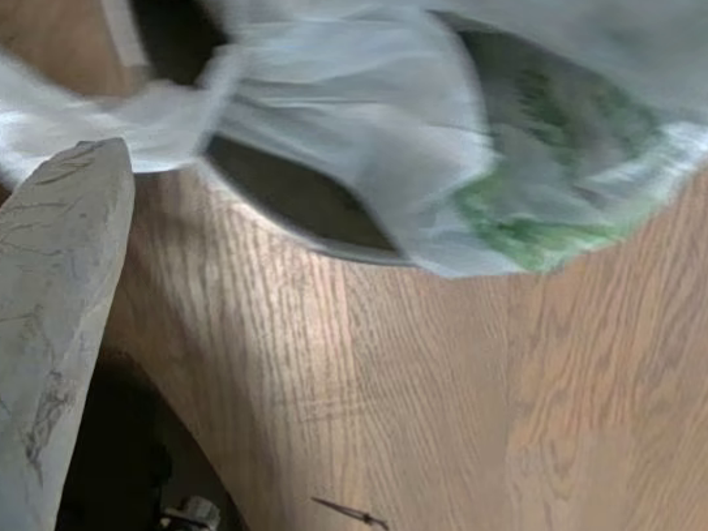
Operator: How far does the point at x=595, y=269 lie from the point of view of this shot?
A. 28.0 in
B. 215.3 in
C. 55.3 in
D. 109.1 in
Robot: A. 28.0 in
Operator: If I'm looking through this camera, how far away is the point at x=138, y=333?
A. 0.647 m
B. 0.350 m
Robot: A. 0.647 m
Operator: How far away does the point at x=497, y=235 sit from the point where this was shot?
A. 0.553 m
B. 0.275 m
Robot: B. 0.275 m
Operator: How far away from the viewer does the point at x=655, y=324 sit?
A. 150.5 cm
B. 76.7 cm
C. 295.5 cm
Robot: B. 76.7 cm
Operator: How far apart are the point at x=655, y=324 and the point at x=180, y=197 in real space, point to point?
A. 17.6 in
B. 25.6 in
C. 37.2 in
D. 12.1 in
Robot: A. 17.6 in
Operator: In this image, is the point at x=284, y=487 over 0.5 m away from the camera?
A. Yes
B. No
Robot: A. Yes
